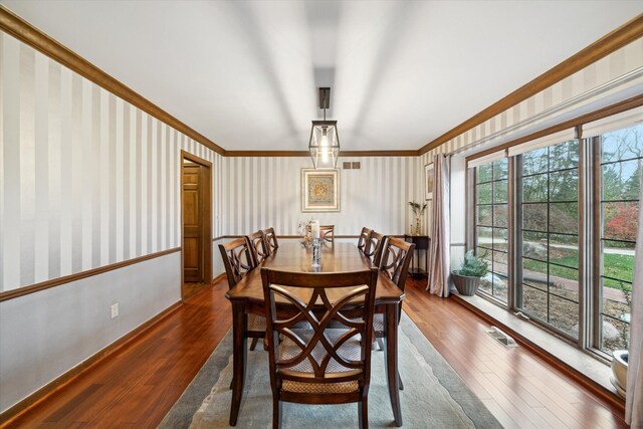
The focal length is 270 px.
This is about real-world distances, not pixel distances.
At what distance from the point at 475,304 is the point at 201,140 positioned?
4572mm

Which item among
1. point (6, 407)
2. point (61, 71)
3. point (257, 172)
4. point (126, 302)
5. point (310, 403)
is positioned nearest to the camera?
point (310, 403)

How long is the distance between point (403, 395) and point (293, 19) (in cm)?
253

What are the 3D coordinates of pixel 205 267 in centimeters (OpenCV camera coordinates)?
(-196, 90, 455)

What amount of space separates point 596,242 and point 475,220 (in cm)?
176

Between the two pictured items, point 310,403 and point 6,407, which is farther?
point 6,407

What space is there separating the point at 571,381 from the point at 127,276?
3880 millimetres

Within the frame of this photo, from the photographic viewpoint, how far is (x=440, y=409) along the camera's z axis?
171 cm

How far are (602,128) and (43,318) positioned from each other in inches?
170

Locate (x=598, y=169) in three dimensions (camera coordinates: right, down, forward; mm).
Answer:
(2300, -376, 2238)

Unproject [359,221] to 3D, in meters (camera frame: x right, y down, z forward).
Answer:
(0.74, 0.14, 5.26)

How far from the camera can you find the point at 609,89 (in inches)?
72.3

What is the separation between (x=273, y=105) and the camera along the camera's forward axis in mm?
2959

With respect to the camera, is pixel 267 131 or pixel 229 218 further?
pixel 229 218

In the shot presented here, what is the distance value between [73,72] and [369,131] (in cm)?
321

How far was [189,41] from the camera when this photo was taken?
72.2 inches

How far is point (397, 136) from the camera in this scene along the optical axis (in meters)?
4.21

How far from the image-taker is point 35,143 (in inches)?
71.7

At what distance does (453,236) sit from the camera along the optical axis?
13.5 ft

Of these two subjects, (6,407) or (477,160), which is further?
(477,160)

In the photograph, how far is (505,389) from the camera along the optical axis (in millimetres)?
1917

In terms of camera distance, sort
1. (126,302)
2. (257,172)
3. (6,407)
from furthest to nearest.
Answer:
(257,172) → (126,302) → (6,407)

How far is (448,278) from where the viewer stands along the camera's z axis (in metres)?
3.97
